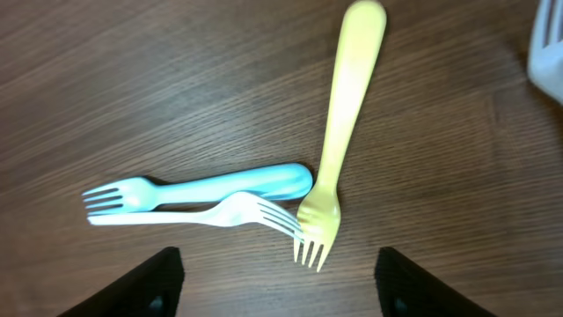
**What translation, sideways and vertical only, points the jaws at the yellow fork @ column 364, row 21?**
Pointing the fingers straight at the yellow fork @ column 364, row 21 calls for a shift of 4.4 centimetres to the right and 7.1 centimetres up.

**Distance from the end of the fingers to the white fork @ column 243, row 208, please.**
The straight-line distance between the gripper tips and the white fork @ column 243, row 208 is 8.7 centimetres.

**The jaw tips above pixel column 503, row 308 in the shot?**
Yes.

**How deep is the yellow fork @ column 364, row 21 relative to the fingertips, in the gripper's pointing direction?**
The forward distance from the fingertips along the gripper's pointing direction to the yellow fork @ column 364, row 21 is 9.3 centimetres.

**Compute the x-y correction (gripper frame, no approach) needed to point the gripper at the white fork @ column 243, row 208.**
To center the white fork @ column 243, row 208 on the tool axis, the gripper moves 2.3 centimetres to the left and 3.4 centimetres down.

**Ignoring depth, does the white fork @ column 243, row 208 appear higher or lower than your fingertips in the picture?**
The white fork @ column 243, row 208 is higher in the picture.

